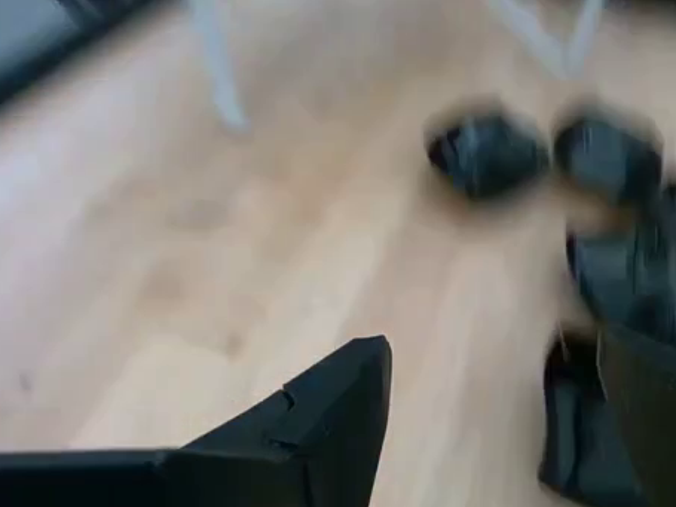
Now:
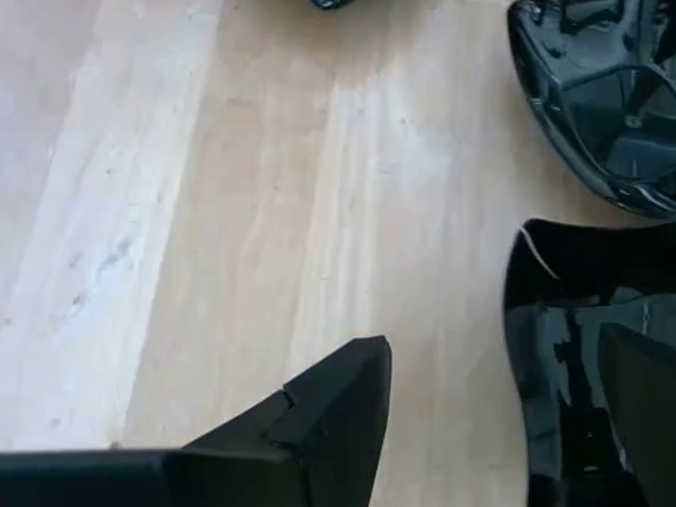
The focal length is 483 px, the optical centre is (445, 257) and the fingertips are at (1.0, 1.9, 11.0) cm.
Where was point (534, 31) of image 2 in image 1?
[580, 247]
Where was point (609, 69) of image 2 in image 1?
[616, 273]
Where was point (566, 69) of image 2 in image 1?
[594, 268]
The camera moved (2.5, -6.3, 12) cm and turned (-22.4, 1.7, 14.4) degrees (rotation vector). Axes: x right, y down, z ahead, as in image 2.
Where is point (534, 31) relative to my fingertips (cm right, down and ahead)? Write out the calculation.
Same point in image 1: (580, 247)
Lens distortion: small, but there's too little parallax to triangulate reliably
Estimated depth ≈ 16.1 cm
Right of the camera = (x - centre x) · depth / focal length = (534 - 445) · 16.1 / 483 = 3.0 cm
Down from the camera = (y - centre y) · depth / focal length = (31 - 257) · 16.1 / 483 = -7.5 cm
Offset = (right, down, depth) - fingertips = (3.0, -7.5, 16.1) - (1.0, 1.9, 11.0) = (2.0, -9.4, 5.1) cm
Would the fingertips close on that exact spot? no
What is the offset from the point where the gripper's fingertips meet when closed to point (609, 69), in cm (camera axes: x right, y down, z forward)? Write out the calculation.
Same point in image 1: (616, 273)
Lens distortion: small, but there's too little parallax to triangulate reliably
Estimated depth ≈ 15.9 cm
Right of the camera ≈ 5.5 cm
Down from the camera ≈ -6.3 cm
Offset = (right, down, depth) - fingertips = (5.5, -6.3, 15.9) - (1.0, 1.9, 11.0) = (4.5, -8.2, 4.9) cm
Would the fingertips close on that exact spot? no
